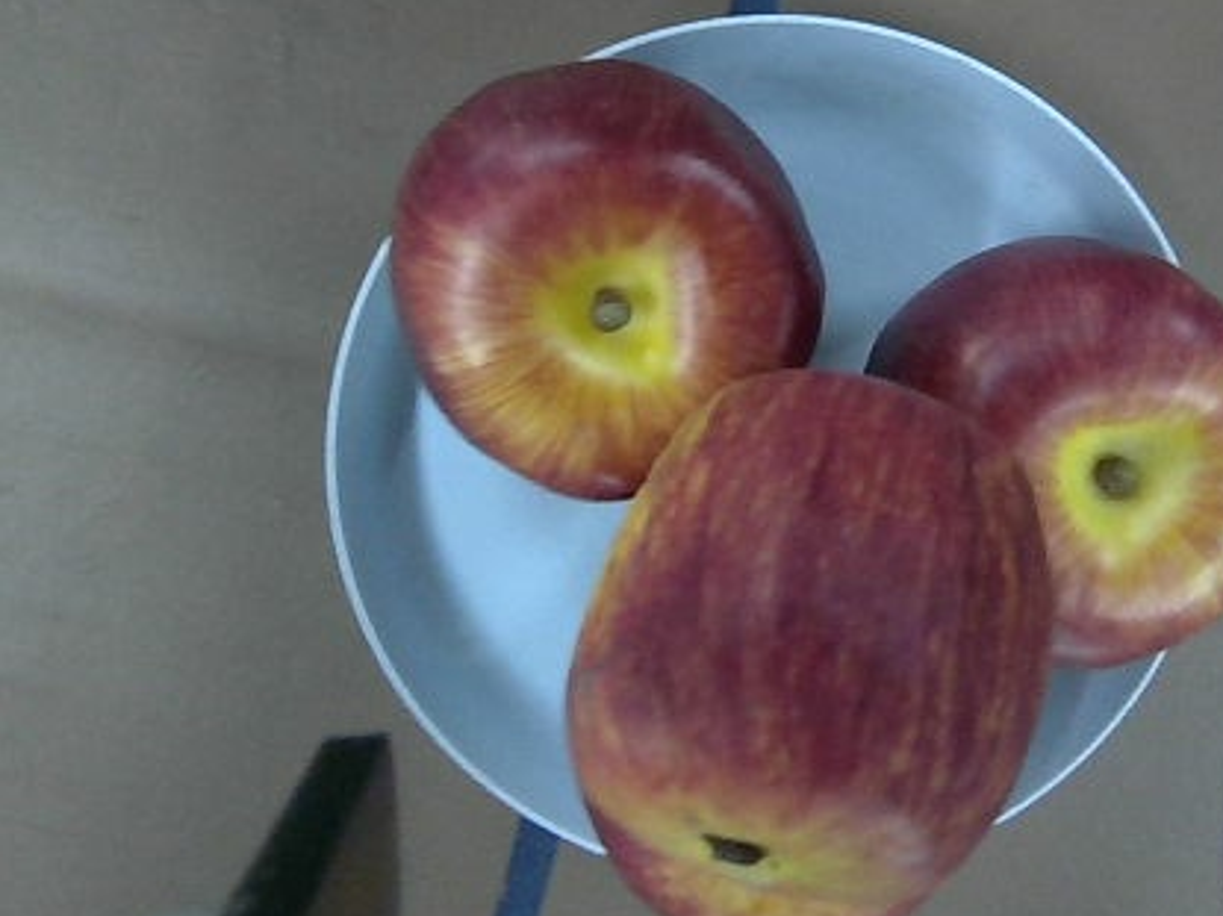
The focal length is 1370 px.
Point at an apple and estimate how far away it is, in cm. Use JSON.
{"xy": [806, 678], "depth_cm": 17.2}
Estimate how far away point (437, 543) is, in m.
0.291
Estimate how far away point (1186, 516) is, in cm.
23.3
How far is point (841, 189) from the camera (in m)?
0.291
